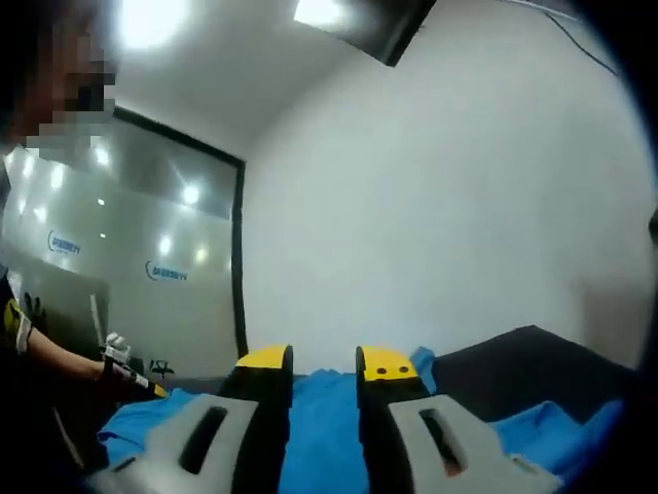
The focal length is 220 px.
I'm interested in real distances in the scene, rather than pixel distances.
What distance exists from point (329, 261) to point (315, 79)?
1362 millimetres

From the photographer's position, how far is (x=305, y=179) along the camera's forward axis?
3.425ft

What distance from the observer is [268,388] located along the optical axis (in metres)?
0.066

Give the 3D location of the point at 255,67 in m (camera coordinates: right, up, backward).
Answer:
(-0.479, 1.191, -1.028)

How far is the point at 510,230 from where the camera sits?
444 mm

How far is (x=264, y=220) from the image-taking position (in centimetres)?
120.3

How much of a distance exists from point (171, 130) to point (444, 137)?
5.651 feet

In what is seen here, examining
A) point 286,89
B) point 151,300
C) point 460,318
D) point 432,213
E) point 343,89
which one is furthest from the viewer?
point 286,89

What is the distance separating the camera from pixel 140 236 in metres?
0.831

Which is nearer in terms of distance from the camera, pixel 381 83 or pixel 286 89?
pixel 381 83

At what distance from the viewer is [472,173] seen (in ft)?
1.775

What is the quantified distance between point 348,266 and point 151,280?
3.158 ft

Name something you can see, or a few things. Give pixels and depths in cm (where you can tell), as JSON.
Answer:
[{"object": "plain white wall", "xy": [442, 206], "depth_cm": 59.5}, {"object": "frosted glass partition", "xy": [123, 247]}, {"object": "white ceiling", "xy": [247, 72], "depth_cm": 104.2}]

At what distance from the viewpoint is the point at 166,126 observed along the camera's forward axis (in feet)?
3.582

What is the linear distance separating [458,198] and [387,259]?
0.998 feet

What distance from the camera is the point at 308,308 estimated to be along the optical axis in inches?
33.54

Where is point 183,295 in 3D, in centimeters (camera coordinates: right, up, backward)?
(-75.4, -26.4, -93.9)

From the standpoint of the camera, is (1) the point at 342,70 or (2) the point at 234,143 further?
(2) the point at 234,143
